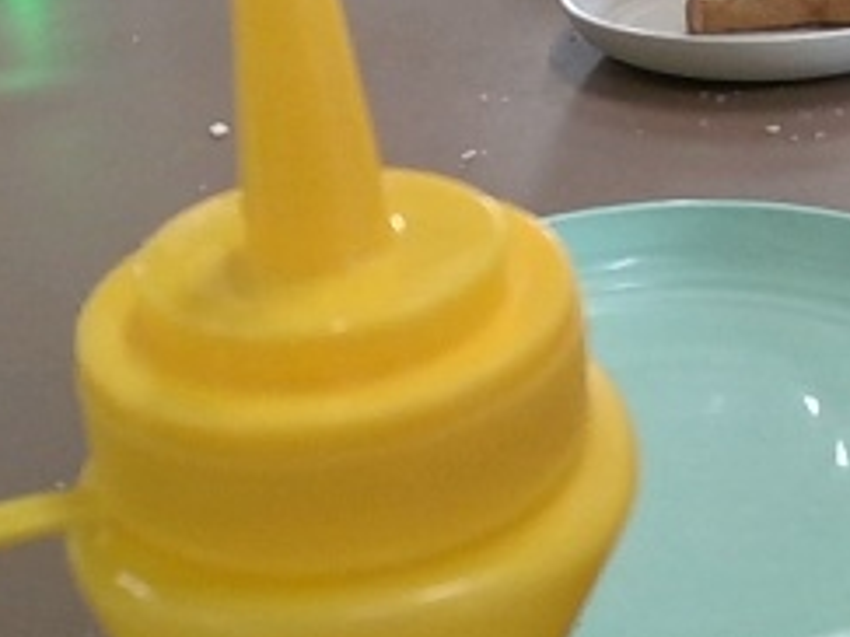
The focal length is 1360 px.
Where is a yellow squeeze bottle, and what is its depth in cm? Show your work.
Pixel: (362, 463)
Opposite edges: (83, 397), (596, 571)
Size in the image = sqrt((596 - 83)**2 + (571 - 397)**2) = 542 px
Real size ~ 3.5 cm
Depth = focal length * real size / size in the image = 1360 * 3.5 / 542 = 8.8 cm
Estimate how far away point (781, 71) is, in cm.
55.9
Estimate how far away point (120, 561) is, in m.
0.09
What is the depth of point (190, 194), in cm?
52.5
